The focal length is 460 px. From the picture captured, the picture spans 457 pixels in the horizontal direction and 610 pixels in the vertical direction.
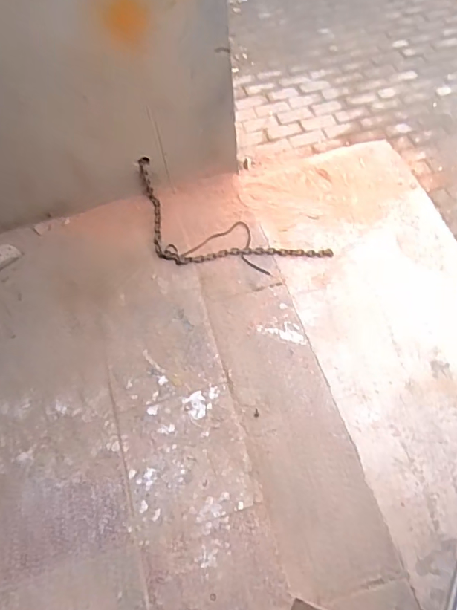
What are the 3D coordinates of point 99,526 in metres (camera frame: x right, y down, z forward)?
(-0.386, 0.662, 1.375)

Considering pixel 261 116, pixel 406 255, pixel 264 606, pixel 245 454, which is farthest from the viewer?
pixel 261 116

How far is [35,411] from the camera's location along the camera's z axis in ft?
5.13

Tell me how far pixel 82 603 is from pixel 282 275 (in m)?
1.23

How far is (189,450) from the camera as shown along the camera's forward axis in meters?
1.46

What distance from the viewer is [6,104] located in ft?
5.09

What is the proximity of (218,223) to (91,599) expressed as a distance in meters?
1.35

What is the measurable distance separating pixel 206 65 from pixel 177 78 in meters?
0.11

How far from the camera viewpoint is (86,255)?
6.011 ft

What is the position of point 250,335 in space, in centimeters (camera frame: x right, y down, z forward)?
(7.7, 10.9, 164.8)

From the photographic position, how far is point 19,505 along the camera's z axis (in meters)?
1.42

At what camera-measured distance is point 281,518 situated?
1.34m

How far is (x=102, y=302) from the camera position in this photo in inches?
68.19

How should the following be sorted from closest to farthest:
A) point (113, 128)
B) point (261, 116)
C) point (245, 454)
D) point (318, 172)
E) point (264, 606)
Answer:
point (264, 606) < point (245, 454) < point (113, 128) < point (318, 172) < point (261, 116)

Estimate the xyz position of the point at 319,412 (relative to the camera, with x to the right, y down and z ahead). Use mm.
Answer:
(296, 349, 1488)

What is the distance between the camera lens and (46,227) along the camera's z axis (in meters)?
1.92

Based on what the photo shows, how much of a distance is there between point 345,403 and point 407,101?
1.84 m

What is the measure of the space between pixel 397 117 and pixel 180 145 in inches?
52.12

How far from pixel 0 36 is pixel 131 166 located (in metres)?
0.61

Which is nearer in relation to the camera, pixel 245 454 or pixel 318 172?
pixel 245 454

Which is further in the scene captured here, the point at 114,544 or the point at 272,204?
the point at 272,204

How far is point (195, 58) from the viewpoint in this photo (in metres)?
1.55

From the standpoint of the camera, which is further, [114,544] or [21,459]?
[21,459]
